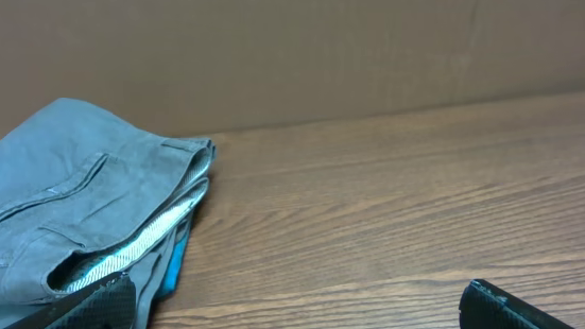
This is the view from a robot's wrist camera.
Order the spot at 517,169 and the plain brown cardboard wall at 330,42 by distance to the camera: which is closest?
the spot at 517,169
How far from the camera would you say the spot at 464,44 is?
about 0.574 m
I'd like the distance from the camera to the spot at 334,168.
about 0.479 m
